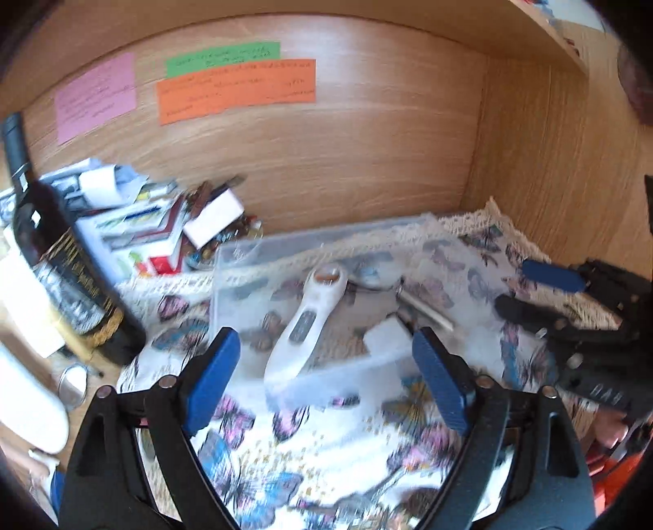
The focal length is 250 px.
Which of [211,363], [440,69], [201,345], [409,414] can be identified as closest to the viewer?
[211,363]

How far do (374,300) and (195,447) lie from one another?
0.244m

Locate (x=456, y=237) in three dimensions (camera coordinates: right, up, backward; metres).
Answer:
(0.222, 0.045, -0.386)

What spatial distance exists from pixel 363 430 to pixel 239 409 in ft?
0.352

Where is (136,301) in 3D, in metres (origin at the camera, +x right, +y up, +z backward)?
(-0.229, -0.045, -0.235)

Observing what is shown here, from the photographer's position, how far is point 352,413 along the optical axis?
186 mm

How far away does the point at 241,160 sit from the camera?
308 mm

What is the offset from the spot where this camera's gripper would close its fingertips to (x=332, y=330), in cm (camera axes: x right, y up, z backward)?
(0.6, -3.5, -12.3)

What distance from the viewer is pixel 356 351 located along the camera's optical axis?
234mm

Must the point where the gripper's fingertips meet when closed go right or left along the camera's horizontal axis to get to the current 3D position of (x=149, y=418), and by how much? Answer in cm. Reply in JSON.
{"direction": "left", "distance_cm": 5.3}

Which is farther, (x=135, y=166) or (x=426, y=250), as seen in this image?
(x=426, y=250)

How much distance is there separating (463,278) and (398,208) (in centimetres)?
18.7

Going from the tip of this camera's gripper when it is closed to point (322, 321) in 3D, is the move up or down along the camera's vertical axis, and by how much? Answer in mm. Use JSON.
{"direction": "down", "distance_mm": 22}

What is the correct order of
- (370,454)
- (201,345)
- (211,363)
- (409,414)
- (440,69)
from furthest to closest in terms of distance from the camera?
(440,69) > (201,345) > (409,414) > (370,454) > (211,363)

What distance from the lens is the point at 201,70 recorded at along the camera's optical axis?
20.9cm

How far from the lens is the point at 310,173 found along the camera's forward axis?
35.2 cm

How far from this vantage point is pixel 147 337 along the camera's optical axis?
232mm

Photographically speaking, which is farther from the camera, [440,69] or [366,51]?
[440,69]

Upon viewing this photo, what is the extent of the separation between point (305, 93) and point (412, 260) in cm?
27.5

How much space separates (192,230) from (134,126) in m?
0.174

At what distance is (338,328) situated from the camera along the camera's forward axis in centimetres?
25.6

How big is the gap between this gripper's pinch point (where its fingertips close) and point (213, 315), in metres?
0.098

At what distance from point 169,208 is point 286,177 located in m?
0.178

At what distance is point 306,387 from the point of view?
8.04 inches

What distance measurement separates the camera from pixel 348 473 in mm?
144

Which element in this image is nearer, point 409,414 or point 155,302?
point 409,414

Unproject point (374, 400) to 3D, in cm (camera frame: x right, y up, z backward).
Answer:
(4.2, -12.1, -19.5)
